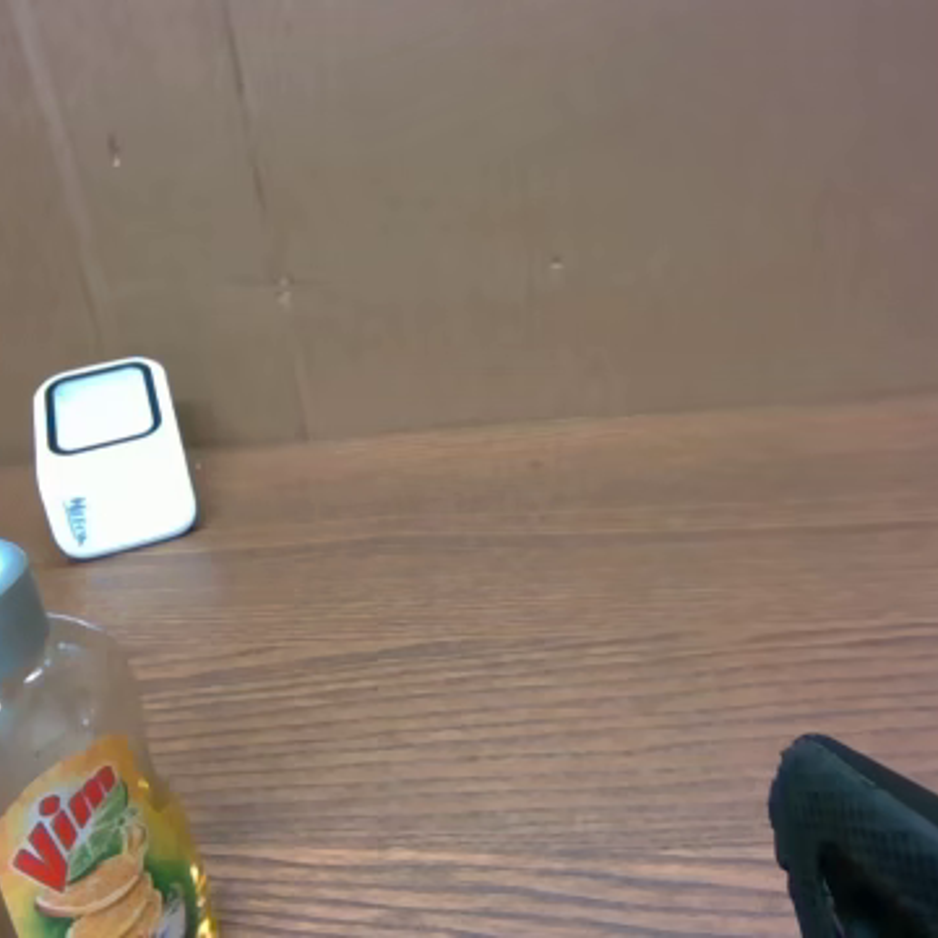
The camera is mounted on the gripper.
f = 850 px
1. If this photo were rotated 180 degrees, which side would the bottle located at (53, 780) be on, left or right?
right
2. If objects were handed over in order from the top of the image to the bottom, which of the scanner or the bottle located at (53, 780) would be handed over last?
the bottle
3. If fog creeps into the image from the top edge, which of the bottle located at (53, 780) or the scanner is swallowed first?
the scanner
4. Assuming identical actual sizes, which would cover fewer pixels: the scanner or the bottle located at (53, 780)?
the scanner
5. If the image were mistakenly rotated a full 360 degrees, which side of centre would the scanner land on, right or left?
left
